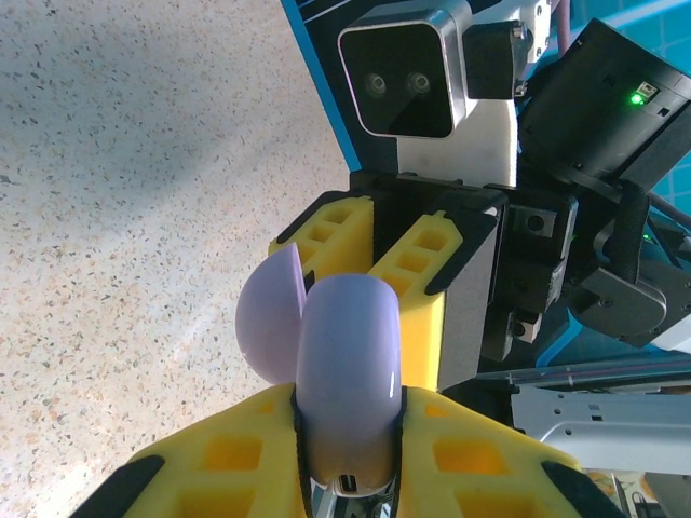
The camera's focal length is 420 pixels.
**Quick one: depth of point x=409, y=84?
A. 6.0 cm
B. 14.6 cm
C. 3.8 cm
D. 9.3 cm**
B.

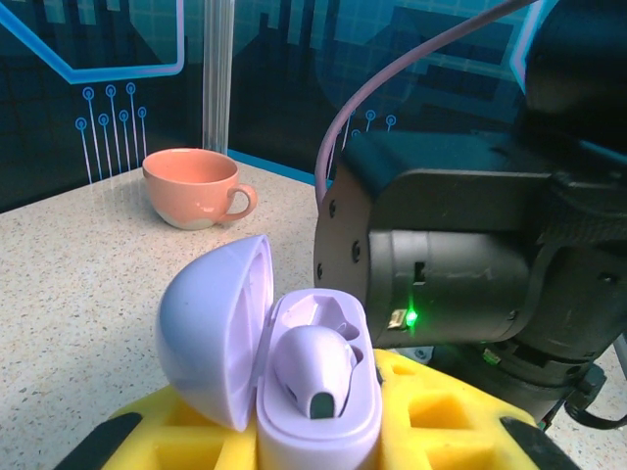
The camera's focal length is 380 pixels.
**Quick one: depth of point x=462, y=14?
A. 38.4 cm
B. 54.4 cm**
B.

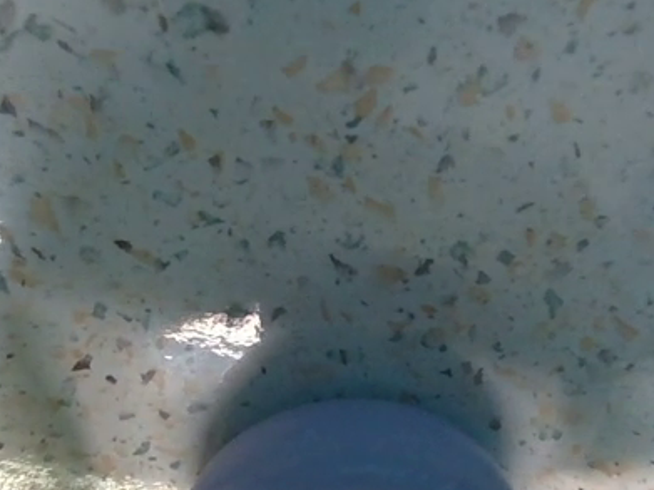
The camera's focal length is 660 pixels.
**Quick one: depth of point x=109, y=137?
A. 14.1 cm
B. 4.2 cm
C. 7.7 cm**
C.

